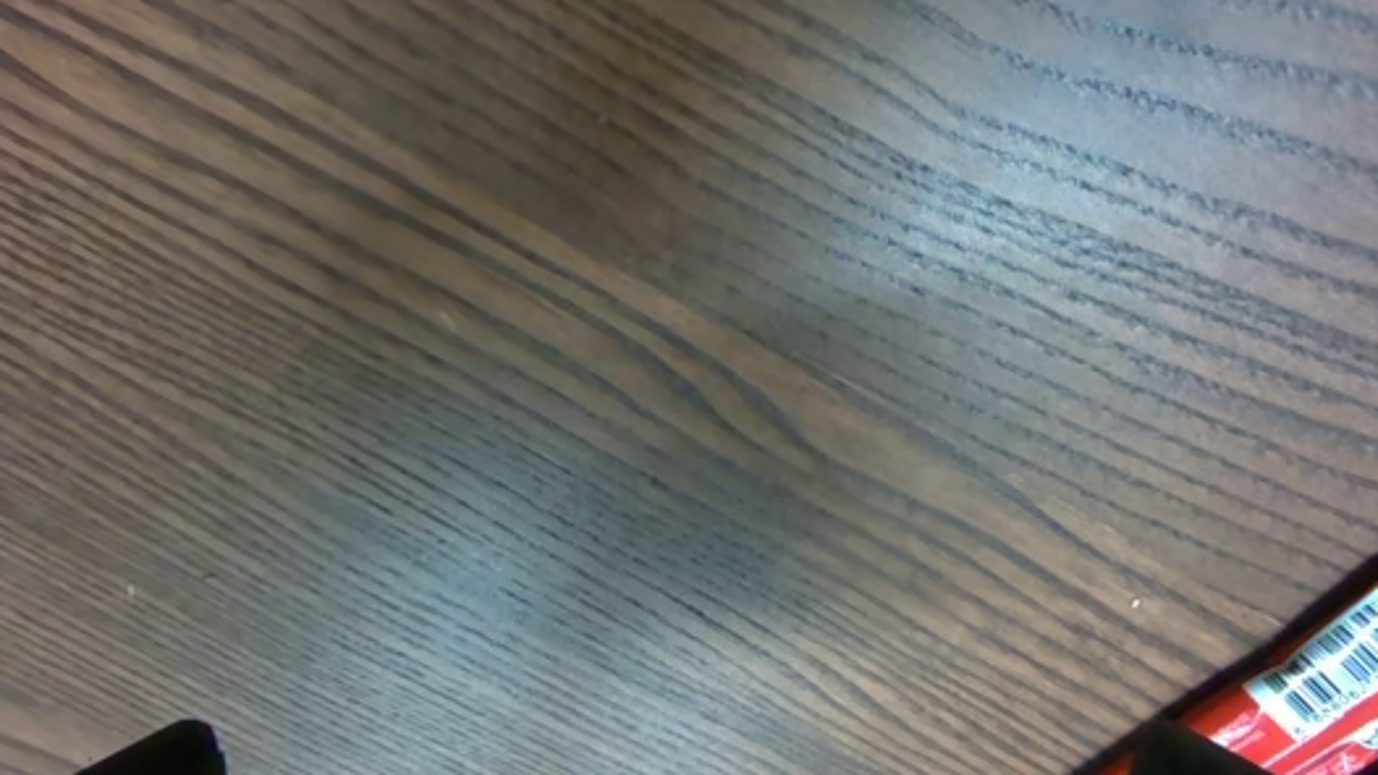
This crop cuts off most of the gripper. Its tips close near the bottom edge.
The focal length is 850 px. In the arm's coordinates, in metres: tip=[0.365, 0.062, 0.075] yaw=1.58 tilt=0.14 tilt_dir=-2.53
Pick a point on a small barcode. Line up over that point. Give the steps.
Small barcode: pixel (1347, 663)
Going straight down, the gripper lands at: (689, 500)
Offset right in the picture ≈ 0.131 m
Offset up in the picture ≈ -0.025 m
Picture right, in the arm's axes = (cos(yaw), sin(yaw)) = (cos(1.58), sin(1.58)) = (-0.009, 1.000)
Picture up, in the arm's axes = (-sin(yaw), cos(yaw)) = (-1.000, -0.009)
Move = offset right × picture right + offset up × picture up = 0.131 × (-0.009, 1.000) + (-0.025) × (-1.000, -0.009) = (0.024, 0.131) m
Target = tip + move = (0.365, 0.062) + (0.024, 0.131) = (0.389, 0.193) m
Length of the move = √(0.024² + 0.131²) = 0.133 m
Lined up before moving (within 0.02 m)? 0.133 ≥ 0.02, so no
